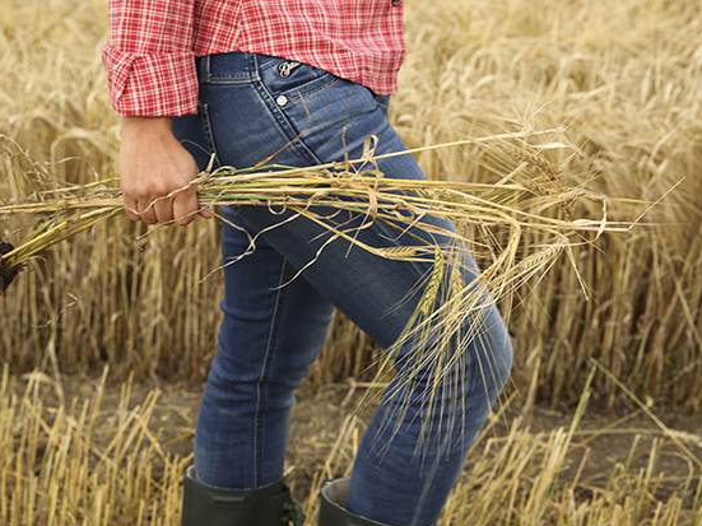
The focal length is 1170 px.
Along its longest axis, the plaid shirt cuff measures 11 cm.
The bundle of wheat stalk seen at (362, 196) lies at a distance from the plaid shirt cuff seen at (152, 83) of about 29 cm.
